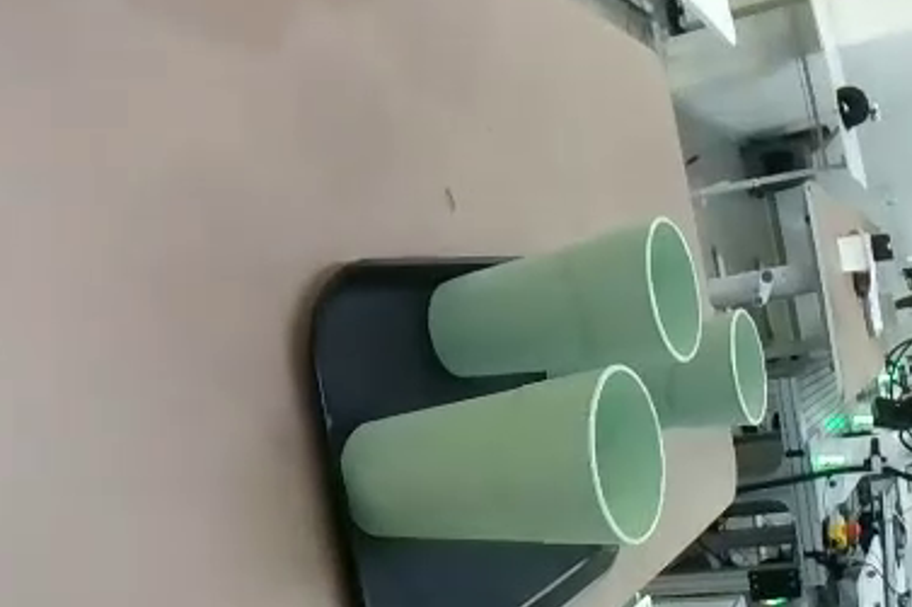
How wide is the cup at (552, 463) where the fingers would close on it?
1) 7.1 cm
2) 11.0 cm
3) 4.6 cm
4) 16.9 cm
1
What's the z-distance of the cup at (552, 463) from the camera?
1) 38.9 cm
2) 21.1 cm
1
What length does the cup at (552, 463) have?
1) 9.0 cm
2) 17.1 cm
3) 32.4 cm
4) 61.5 cm
2
